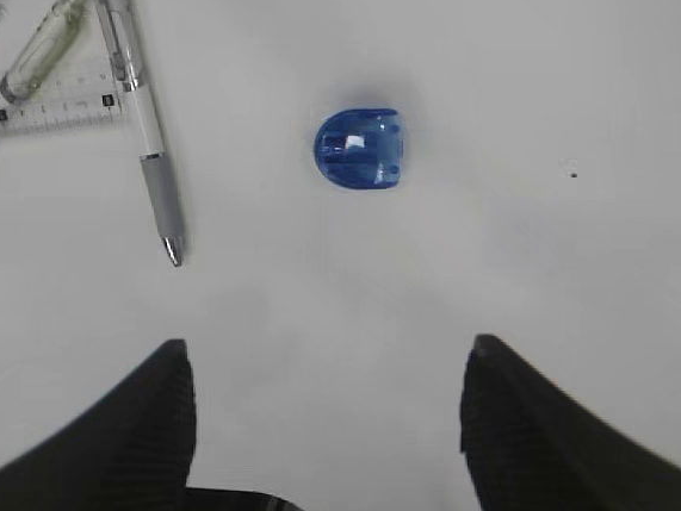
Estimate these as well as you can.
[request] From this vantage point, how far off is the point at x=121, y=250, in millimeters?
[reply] About 291 mm
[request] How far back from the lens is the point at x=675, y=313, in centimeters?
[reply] About 29.5 cm
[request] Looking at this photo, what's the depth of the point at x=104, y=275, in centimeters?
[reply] About 29.5 cm
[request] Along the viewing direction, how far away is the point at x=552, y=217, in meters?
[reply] About 0.283 m
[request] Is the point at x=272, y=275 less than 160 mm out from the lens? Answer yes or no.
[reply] No
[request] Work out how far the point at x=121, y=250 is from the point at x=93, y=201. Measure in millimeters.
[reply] About 27 mm
